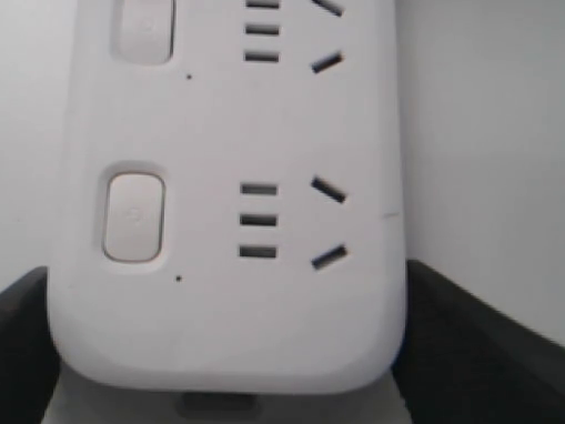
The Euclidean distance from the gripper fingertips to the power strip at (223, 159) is 0.04 metres.
